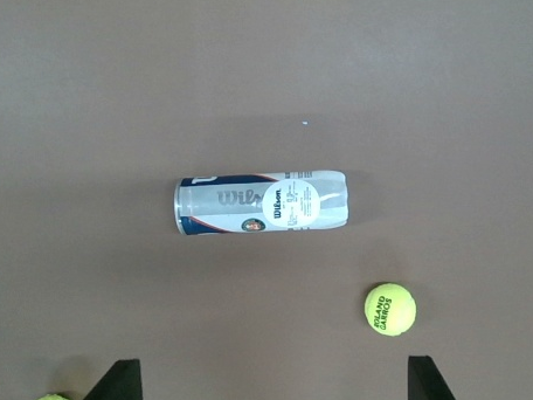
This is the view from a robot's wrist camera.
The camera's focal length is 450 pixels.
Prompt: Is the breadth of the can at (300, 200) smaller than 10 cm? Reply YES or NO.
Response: YES.

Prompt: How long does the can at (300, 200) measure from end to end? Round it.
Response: 8 in.

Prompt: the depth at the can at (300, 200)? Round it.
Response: 21 in.

